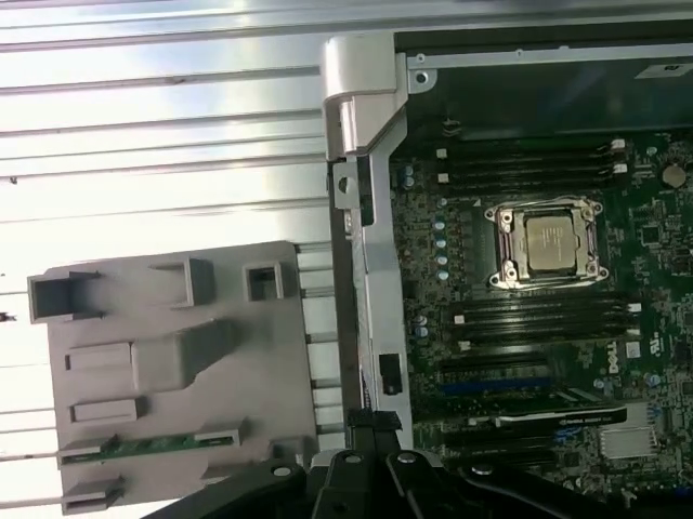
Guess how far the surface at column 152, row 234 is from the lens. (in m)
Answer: 0.373 m
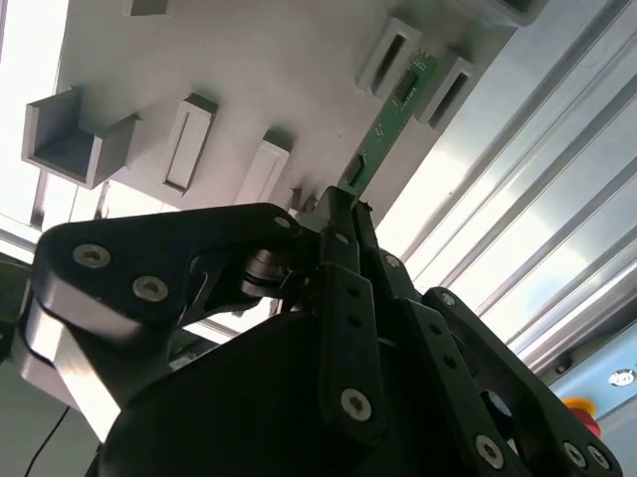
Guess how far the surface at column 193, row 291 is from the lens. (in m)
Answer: 0.096 m
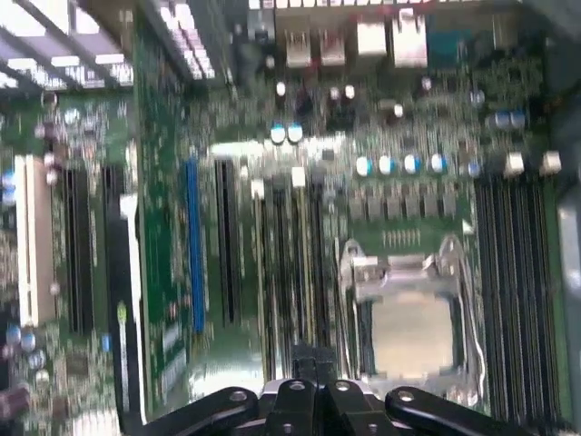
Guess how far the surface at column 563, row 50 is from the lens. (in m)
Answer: 0.191 m
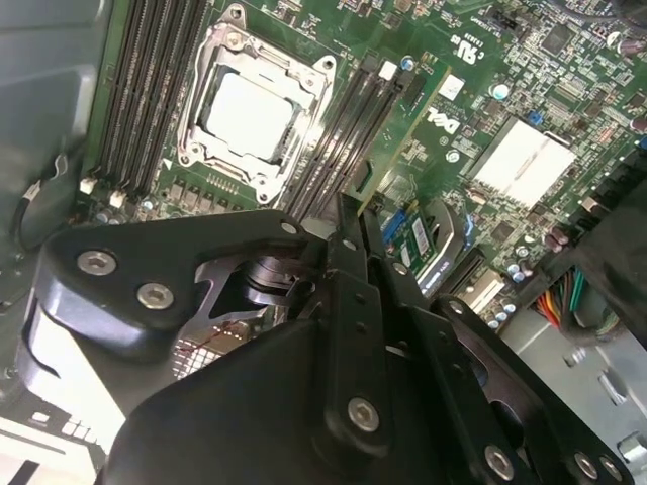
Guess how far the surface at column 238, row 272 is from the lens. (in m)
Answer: 0.112 m
